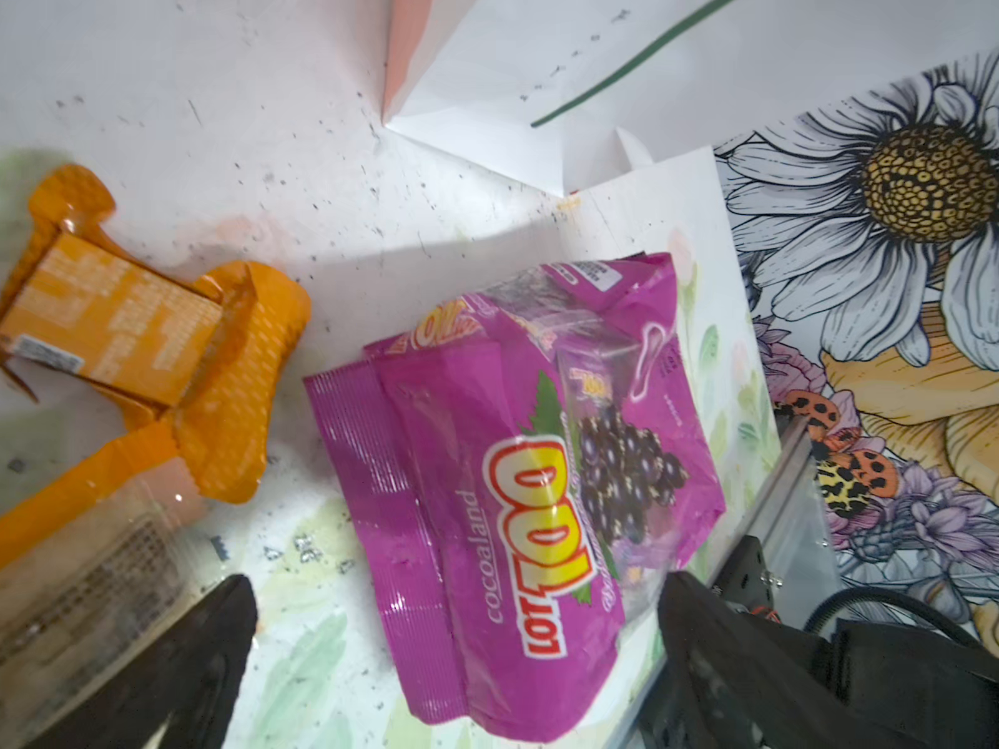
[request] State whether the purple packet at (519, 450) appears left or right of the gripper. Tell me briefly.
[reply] With respect to the fingers, the purple packet at (519, 450) is located on the right.
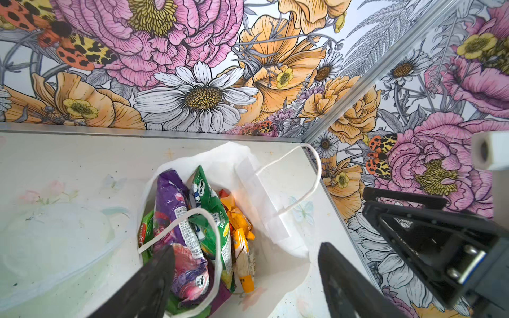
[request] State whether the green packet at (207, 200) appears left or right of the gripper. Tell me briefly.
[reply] With respect to the fingers, the green packet at (207, 200) is located on the left.
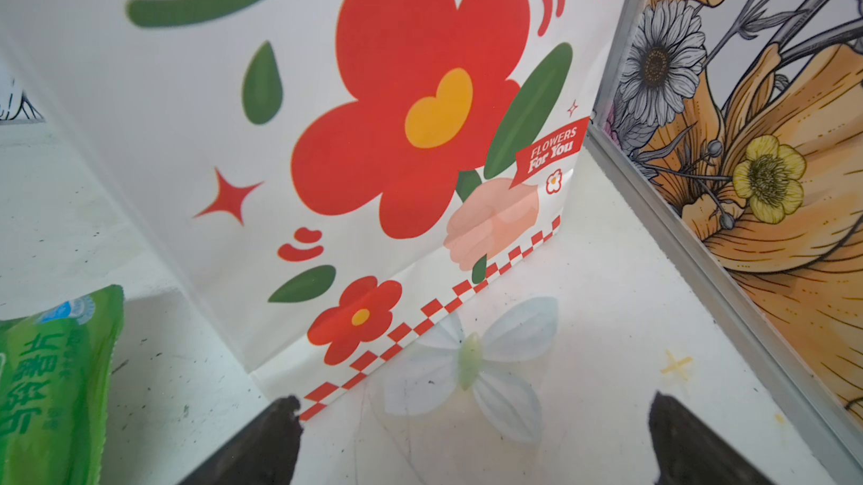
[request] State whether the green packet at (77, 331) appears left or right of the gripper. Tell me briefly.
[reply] With respect to the fingers, the green packet at (77, 331) is located on the left.
